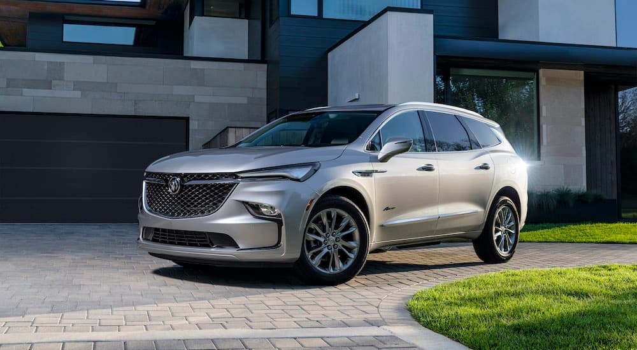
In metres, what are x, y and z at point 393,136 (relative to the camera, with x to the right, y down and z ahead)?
(0.81, -0.41, 7.67)

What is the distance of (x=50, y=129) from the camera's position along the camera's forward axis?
1770 cm

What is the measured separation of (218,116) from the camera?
18.3 m

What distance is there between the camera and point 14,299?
19.1 ft

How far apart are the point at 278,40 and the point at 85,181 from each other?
5.95 m

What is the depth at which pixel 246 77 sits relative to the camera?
1850 centimetres

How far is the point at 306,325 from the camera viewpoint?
493 centimetres

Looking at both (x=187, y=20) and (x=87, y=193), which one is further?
(x=187, y=20)

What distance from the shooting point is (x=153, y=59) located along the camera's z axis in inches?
712

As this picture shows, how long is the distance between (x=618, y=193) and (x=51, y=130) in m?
14.2

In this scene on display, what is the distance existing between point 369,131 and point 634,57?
34.7 ft

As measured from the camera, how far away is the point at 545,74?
16766mm

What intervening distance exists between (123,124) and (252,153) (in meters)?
12.0

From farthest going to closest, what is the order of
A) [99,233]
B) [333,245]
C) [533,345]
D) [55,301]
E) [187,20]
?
[187,20], [99,233], [333,245], [55,301], [533,345]

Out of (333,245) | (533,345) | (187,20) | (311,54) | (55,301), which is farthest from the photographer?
(187,20)

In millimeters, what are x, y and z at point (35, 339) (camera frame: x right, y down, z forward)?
(-1691, 983, 4262)

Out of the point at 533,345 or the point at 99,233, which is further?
the point at 99,233

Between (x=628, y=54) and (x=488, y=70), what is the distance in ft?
9.79

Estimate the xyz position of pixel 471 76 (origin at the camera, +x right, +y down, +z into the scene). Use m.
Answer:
(3.40, -2.18, 15.84)

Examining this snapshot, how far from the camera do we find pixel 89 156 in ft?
58.4

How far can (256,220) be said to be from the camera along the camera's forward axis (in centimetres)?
642

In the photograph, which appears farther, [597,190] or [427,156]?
[597,190]

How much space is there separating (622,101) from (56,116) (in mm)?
14492
